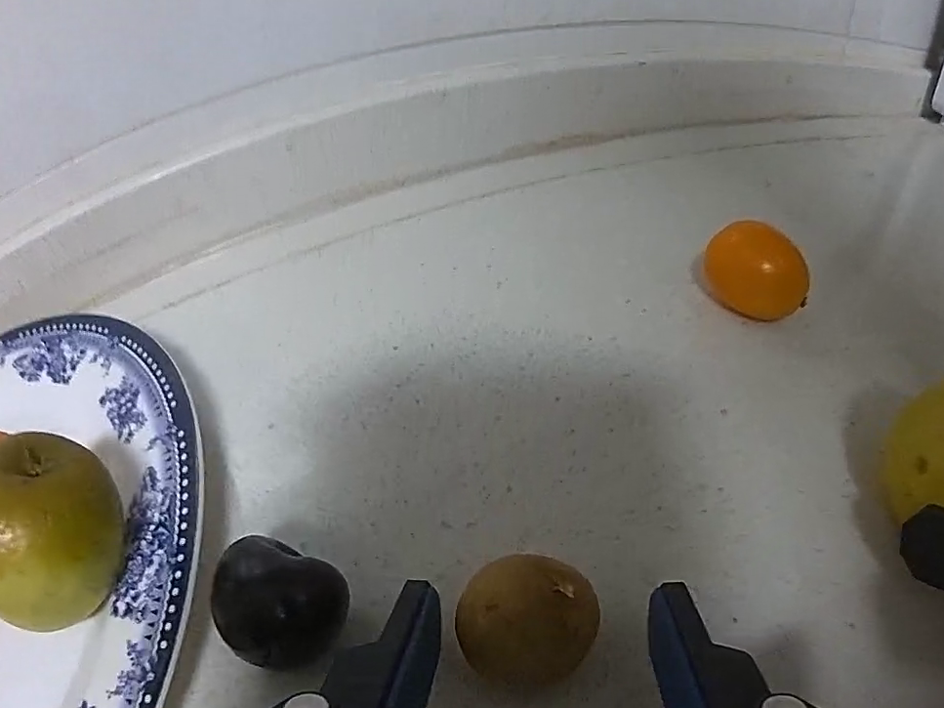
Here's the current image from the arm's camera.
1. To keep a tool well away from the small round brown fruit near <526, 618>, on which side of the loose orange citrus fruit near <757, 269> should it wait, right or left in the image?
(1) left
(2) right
2
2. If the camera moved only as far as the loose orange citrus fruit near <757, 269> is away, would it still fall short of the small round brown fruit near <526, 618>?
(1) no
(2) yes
1
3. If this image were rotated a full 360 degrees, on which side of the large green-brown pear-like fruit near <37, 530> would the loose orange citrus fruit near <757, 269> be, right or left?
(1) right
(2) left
1
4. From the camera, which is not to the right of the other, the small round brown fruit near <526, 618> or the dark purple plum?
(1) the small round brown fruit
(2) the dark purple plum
2
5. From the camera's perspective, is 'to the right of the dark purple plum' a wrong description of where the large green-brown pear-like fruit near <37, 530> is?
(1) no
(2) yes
2
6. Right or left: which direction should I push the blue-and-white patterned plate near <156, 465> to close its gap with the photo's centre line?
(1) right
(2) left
1
